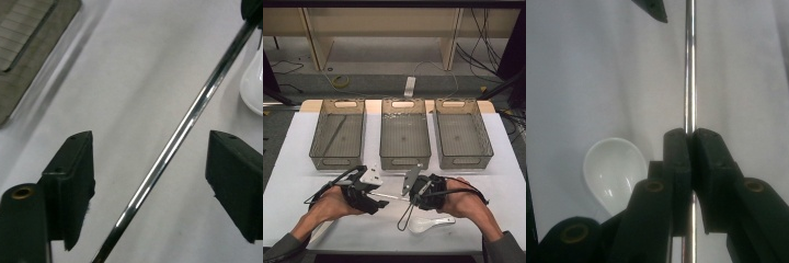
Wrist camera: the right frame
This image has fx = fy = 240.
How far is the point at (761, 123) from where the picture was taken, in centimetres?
19.9
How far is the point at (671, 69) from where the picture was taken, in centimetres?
19.2
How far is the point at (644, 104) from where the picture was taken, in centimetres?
18.8
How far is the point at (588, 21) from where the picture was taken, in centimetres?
18.7
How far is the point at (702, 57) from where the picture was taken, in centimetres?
19.6
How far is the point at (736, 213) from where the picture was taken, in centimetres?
6.4
